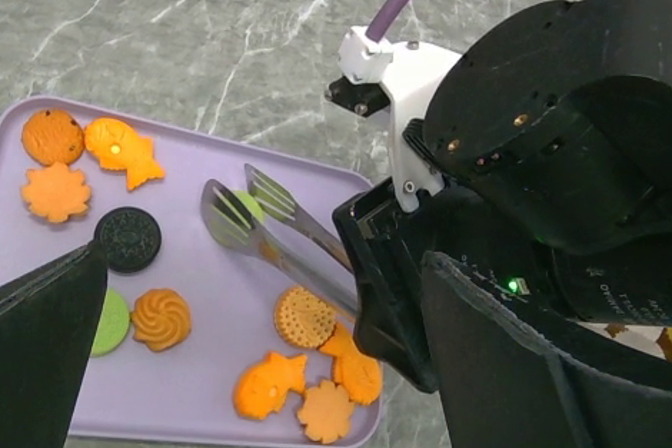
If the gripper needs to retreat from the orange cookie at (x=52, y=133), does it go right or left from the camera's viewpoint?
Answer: right
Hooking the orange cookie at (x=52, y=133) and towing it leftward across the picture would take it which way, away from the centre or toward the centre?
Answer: away from the centre
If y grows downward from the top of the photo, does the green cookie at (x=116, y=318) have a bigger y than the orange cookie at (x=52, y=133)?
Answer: yes
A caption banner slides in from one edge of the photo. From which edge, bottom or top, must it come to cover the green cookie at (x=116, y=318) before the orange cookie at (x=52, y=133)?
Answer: bottom
